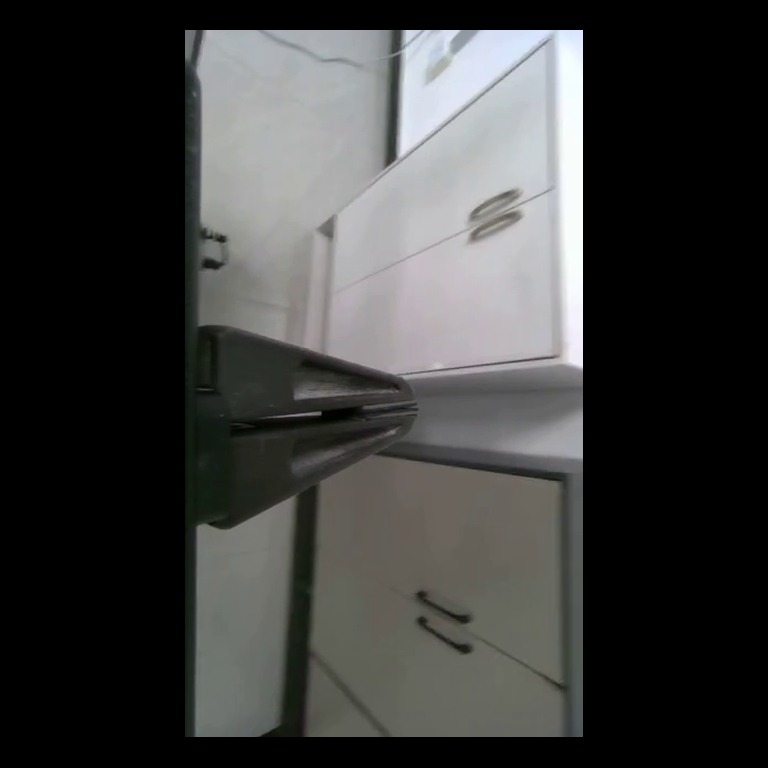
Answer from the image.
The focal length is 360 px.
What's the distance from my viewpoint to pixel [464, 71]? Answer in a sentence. Looking through the camera, pixel [464, 71] is about 124.6 cm away.
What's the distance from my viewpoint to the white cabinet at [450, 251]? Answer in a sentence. In this image, the depth of the white cabinet at [450, 251] is roughly 75.2 cm.
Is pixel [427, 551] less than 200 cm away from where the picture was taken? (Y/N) Y.
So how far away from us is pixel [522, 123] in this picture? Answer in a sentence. Relative to the camera, pixel [522, 123] sits at a depth of 64.1 cm.
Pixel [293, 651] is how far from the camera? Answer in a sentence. The range from the camera to pixel [293, 651] is 113.3 cm.
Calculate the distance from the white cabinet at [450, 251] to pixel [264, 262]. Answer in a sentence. Between the white cabinet at [450, 251] and pixel [264, 262], the distance is 70.3 cm.
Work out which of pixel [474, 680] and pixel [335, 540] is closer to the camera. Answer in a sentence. For pixel [474, 680] versus pixel [335, 540], closer to the camera is pixel [474, 680].
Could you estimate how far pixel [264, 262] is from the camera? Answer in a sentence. Seen from the camera, pixel [264, 262] lies at a depth of 119.2 cm.
